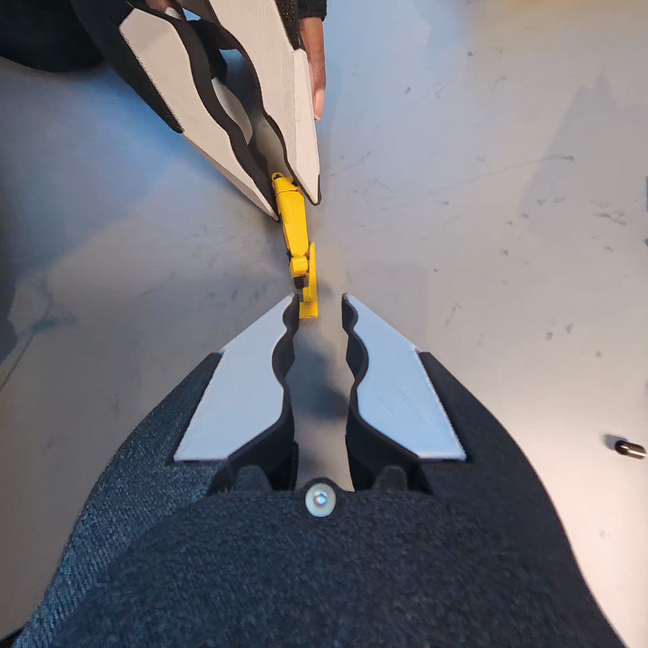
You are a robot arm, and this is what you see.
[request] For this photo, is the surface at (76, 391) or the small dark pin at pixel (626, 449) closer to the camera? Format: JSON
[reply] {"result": "small dark pin at pixel (626, 449)"}
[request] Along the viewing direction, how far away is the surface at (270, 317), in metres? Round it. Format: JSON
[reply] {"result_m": 0.11}
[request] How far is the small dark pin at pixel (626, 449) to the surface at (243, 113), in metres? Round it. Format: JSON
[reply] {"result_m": 0.29}
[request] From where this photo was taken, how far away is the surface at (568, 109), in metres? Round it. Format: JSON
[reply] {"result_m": 0.18}
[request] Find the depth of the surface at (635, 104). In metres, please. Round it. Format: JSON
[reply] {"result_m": 0.18}
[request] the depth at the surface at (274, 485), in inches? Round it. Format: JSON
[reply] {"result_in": 6}
